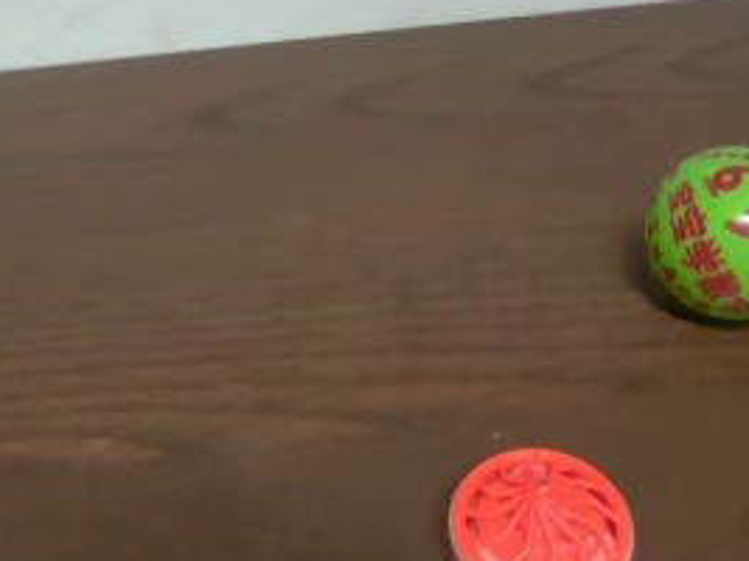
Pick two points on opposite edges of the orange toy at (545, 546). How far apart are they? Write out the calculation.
Real size ≈ 5.0 cm
Edge pixels: (453, 546), (632, 546)
Apparent size = 632 − 453 = 179 px
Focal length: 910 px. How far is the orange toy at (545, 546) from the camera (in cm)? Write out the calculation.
Distance from the camera = focal length × real size / apparent size = 910 × 5.0 / 179 = 25.4 cm
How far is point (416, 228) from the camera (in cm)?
42.4
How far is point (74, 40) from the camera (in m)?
0.590
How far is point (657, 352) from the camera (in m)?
0.347
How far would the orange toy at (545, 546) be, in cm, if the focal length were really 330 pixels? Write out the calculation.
Distance from the camera = focal length × real size / apparent size = 330 × 5.0 / 179 = 9.2 cm
